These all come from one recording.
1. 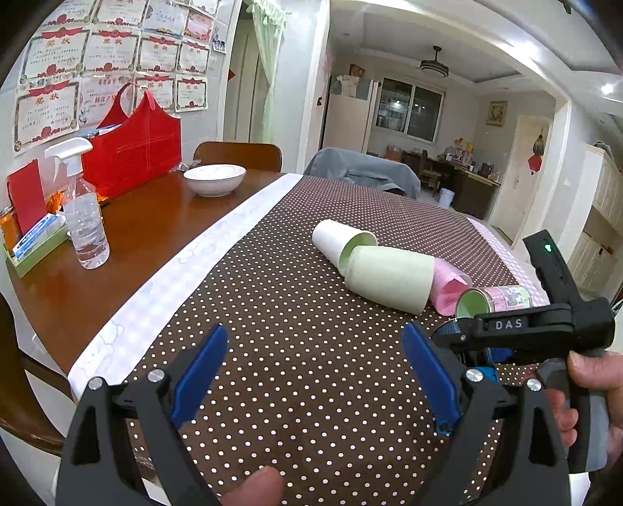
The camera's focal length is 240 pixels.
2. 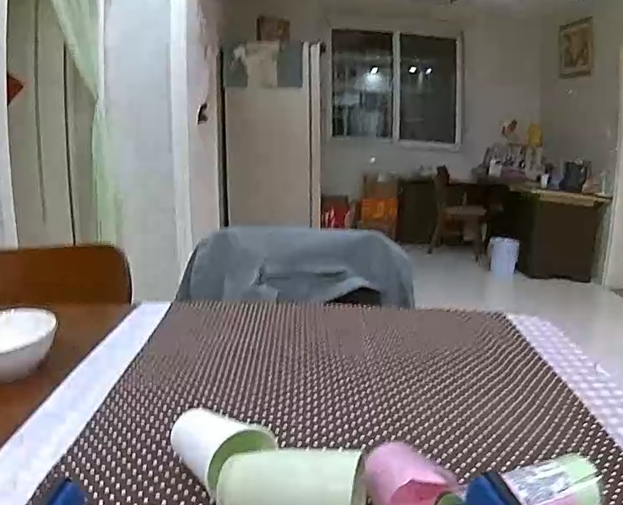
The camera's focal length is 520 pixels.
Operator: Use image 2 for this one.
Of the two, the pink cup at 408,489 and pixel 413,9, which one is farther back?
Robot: Pixel 413,9.
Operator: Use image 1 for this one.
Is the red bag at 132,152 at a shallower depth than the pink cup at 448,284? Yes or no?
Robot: No.
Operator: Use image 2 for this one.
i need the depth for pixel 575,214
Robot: 150.1 inches.
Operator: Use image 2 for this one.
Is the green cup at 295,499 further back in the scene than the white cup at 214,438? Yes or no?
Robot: No.
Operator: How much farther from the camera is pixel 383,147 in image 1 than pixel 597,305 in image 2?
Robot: 45.2 inches.
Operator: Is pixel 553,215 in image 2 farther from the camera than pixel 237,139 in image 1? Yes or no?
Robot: Yes.
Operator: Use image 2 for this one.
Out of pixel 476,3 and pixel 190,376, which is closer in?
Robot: Pixel 190,376.
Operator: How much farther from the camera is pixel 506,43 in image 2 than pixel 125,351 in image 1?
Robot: 182.6 inches.
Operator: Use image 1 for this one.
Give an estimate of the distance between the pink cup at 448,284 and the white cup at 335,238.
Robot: 6.6 inches.
